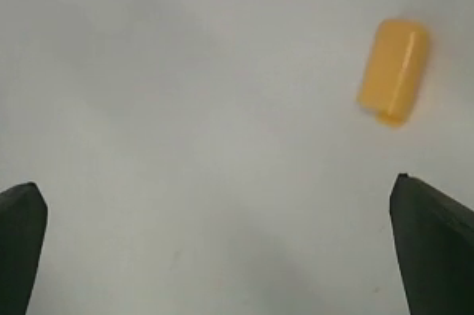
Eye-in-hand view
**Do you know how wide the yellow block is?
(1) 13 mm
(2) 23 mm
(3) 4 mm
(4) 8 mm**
2

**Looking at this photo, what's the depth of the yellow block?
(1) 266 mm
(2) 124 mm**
1

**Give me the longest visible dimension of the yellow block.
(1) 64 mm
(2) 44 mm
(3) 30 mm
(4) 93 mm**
2

